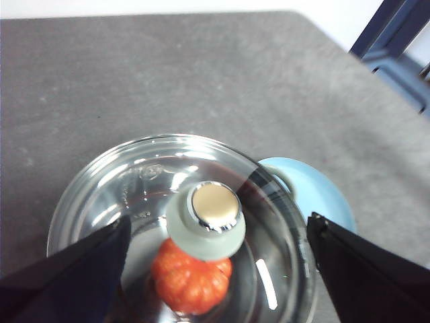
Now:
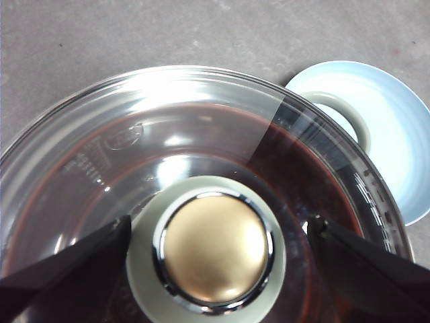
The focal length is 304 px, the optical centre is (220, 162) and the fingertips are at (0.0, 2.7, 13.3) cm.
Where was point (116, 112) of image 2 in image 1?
[154, 154]
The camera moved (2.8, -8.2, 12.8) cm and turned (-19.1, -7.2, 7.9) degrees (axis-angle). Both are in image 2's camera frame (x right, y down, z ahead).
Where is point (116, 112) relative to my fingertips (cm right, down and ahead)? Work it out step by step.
Same point in image 1: (154, 154)
Lens distortion: small
Corrected for the turn = (154, 154) rotated by (19.1, 7.2, -7.9) degrees = (183, 56)
Shift in x = 183 - 116 = 67 px
Pixels from centre = 183 - 220 = -37 px
Depth = (focal length · move right - pixels from centre · move ahead) / shift = (304 · 2.8 - (-37) · 12.8) / 67 = (851.2 - (-473.6)) / 67 = 1324.8 / 67 = 19.8 cm
Right of the camera = (x - centre x) · depth / focal length = (116 - 220) · 19.8 / 304 = -6.8 cm
Down from the camera = (y - centre y) · depth / focal length = (112 - 162) · 19.8 / 304 = -3.3 cm
Offset = (right, down, depth) - fingertips = (-6.8, -3.3, 19.8) - (0.0, 2.7, 13.3) = (-6.8, -6.0, 6.5) cm
Between the fingers? no
